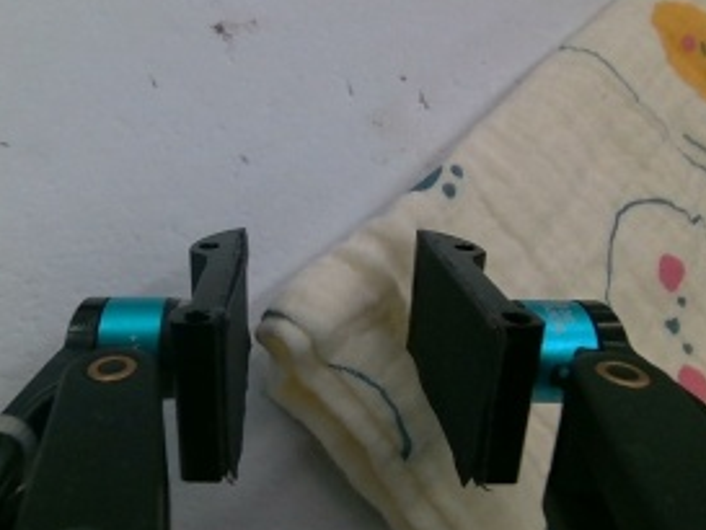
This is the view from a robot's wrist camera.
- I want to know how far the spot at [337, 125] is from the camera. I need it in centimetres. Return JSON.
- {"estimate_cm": 14.8}
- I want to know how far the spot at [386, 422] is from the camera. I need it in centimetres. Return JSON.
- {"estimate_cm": 9.3}
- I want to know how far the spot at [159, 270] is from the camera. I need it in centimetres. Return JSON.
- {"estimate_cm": 11.7}
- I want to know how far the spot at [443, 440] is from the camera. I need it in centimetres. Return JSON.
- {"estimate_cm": 9.6}
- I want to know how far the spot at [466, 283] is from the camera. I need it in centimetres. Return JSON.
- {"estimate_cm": 8.3}
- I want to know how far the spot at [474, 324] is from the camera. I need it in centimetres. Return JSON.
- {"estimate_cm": 7.8}
